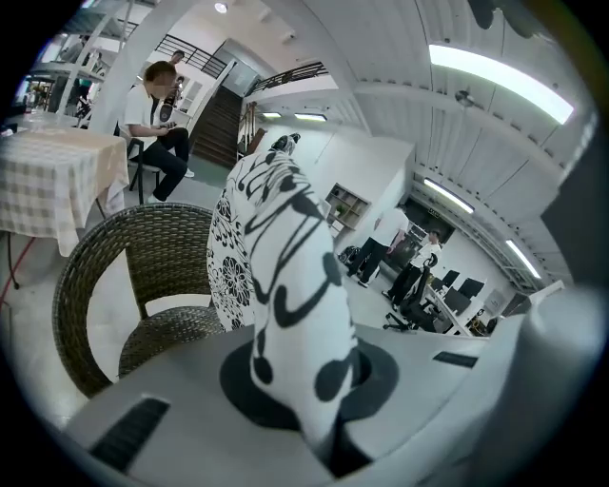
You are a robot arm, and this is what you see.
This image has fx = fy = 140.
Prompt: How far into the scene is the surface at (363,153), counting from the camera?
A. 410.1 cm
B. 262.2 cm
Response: B

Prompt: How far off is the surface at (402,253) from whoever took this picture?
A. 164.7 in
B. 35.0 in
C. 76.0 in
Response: A

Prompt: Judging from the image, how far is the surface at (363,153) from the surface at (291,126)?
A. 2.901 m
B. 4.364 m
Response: A

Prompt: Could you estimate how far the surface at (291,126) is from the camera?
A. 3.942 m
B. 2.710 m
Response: A

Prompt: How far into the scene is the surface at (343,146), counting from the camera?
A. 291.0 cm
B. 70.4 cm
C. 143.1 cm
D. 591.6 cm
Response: A

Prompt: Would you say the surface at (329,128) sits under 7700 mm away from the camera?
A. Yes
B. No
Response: A

